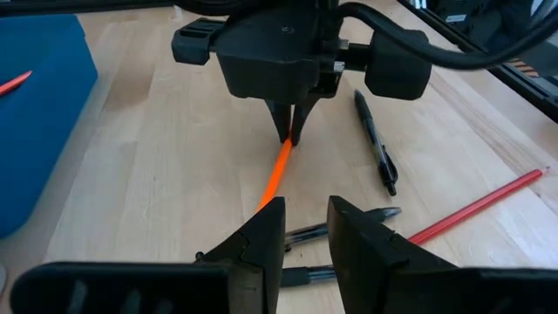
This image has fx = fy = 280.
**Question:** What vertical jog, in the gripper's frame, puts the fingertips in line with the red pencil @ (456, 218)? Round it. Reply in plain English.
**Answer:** That's 6 cm down, gripper frame.

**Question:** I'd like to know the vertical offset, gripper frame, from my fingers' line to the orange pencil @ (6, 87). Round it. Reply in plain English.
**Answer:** Roughly 2 cm up.

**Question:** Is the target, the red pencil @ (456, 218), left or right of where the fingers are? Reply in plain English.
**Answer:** Right.

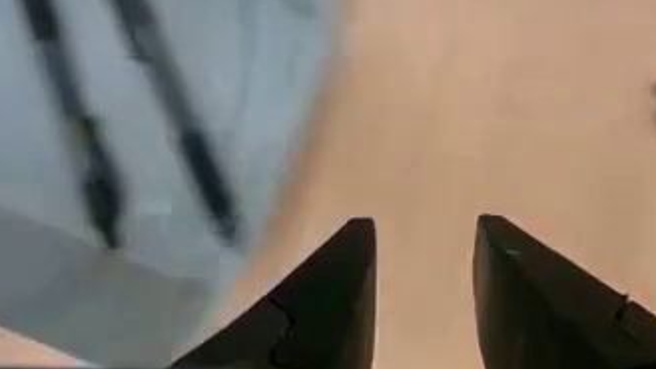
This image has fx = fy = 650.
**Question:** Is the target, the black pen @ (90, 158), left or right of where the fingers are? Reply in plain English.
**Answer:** Left.

